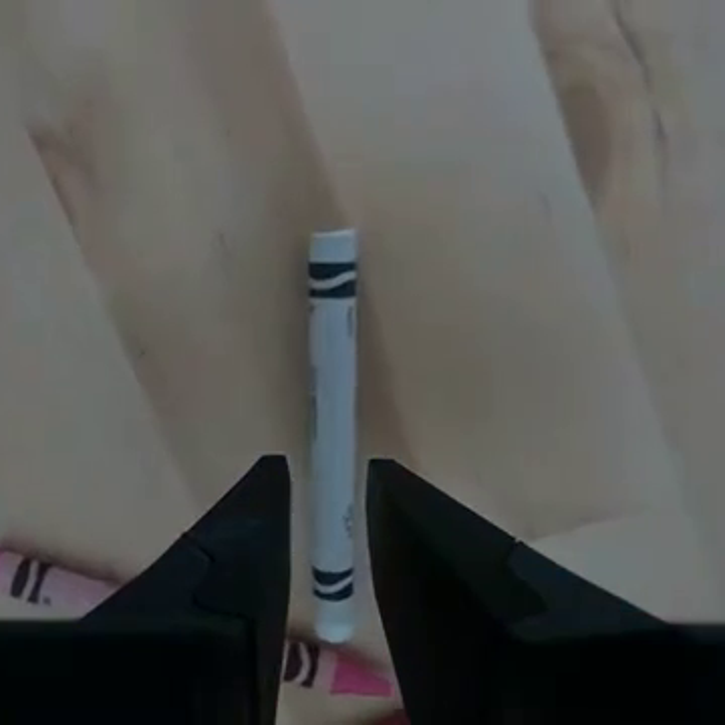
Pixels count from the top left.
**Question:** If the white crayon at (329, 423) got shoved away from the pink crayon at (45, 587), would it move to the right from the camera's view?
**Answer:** Yes.

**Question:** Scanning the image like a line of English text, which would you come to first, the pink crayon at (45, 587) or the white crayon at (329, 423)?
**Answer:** The pink crayon.

